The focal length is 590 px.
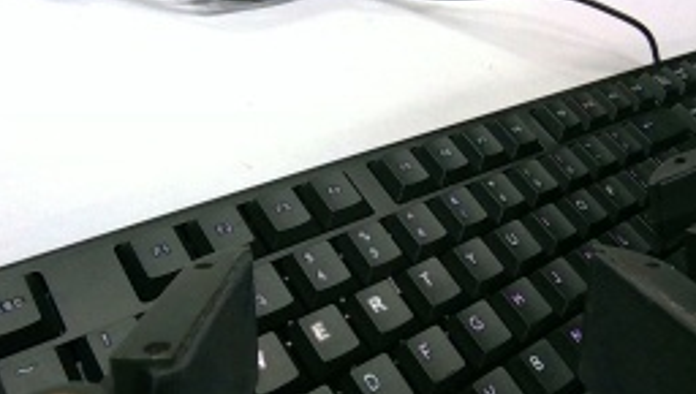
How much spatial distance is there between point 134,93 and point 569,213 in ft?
0.548

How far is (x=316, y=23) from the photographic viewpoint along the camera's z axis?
288 millimetres

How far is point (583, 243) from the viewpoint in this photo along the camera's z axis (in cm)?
20.7

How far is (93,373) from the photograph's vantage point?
0.137 meters

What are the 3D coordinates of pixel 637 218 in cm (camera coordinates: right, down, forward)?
(10.9, 0.8, 21.6)

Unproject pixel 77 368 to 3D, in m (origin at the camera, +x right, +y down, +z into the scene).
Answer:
(-0.064, 0.041, 0.139)

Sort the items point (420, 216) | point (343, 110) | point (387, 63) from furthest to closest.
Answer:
point (387, 63)
point (343, 110)
point (420, 216)

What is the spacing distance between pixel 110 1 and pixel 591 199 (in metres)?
0.214

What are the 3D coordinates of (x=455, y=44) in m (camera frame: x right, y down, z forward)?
(0.055, -0.077, 0.307)

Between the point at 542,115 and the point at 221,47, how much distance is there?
139 mm

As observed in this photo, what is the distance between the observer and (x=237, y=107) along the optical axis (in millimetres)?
237

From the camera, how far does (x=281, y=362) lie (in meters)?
0.147

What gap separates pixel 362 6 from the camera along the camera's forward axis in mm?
308

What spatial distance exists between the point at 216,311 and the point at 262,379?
0.070 meters

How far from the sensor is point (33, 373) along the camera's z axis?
0.433ft

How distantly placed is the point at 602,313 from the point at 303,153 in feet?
0.498

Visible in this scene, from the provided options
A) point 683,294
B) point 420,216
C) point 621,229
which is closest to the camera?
point 683,294

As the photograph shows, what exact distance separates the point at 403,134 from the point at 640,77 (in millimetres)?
128

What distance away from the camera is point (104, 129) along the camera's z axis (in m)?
0.213

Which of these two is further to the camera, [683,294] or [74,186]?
[74,186]

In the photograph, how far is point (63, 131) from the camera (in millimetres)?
208
